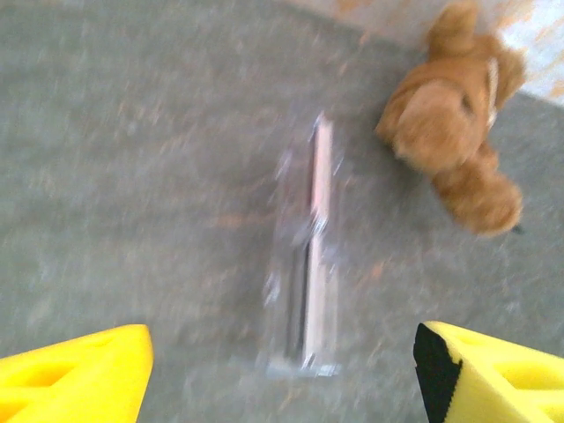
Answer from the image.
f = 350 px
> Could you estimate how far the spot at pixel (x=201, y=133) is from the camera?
That's 13.6 inches.
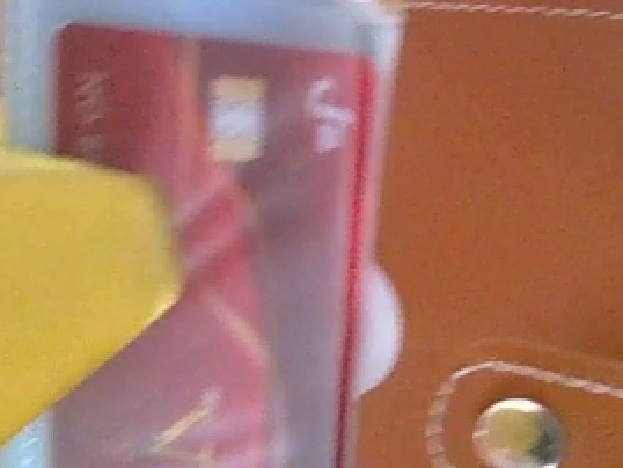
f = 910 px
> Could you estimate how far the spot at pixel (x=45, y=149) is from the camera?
That's 4.0 inches.
